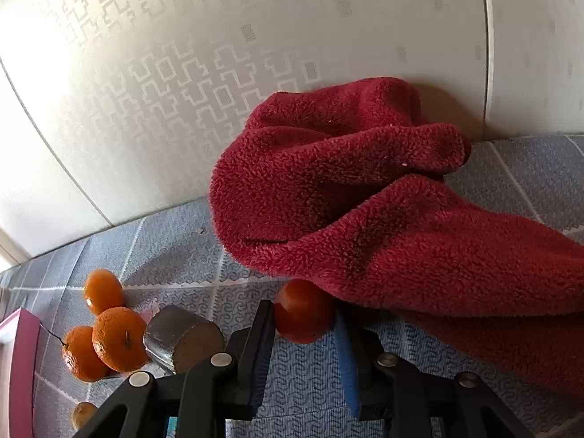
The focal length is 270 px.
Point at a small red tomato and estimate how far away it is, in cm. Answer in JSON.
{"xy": [302, 316], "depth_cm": 10.9}
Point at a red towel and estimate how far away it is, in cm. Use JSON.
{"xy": [398, 209], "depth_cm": 10.1}
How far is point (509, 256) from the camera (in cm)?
7.4
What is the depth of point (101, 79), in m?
0.141
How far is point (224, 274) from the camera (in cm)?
16.7
